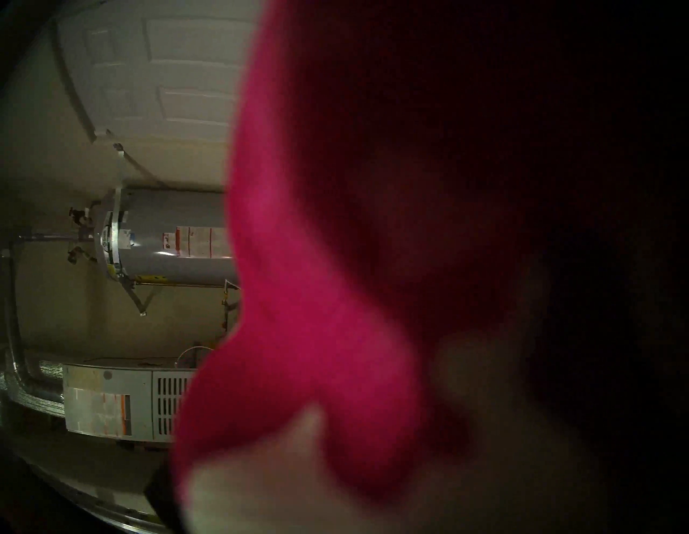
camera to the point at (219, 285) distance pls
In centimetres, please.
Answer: 167.1 centimetres
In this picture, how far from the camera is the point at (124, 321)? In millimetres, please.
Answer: 1686 millimetres
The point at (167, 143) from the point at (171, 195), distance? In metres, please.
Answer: 0.369 metres
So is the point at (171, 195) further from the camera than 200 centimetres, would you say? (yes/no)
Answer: no
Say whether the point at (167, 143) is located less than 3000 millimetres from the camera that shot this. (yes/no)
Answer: yes
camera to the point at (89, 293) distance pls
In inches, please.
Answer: 64.6 inches
